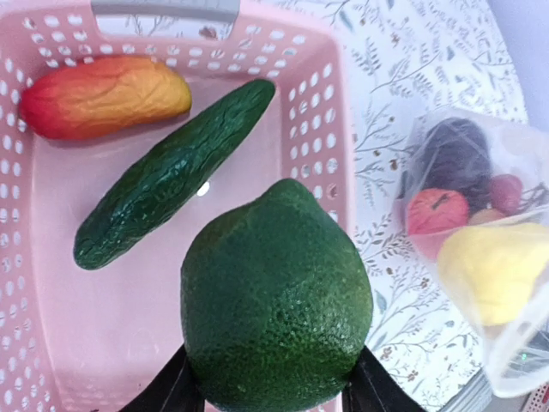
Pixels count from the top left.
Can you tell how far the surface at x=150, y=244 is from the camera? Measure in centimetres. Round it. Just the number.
19
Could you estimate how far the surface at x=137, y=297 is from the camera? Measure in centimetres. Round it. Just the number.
19
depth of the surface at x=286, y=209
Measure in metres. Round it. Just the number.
0.08
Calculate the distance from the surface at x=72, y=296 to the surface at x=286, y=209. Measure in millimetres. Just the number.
184
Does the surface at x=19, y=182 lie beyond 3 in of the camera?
Yes
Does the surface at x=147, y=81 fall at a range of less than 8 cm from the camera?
No
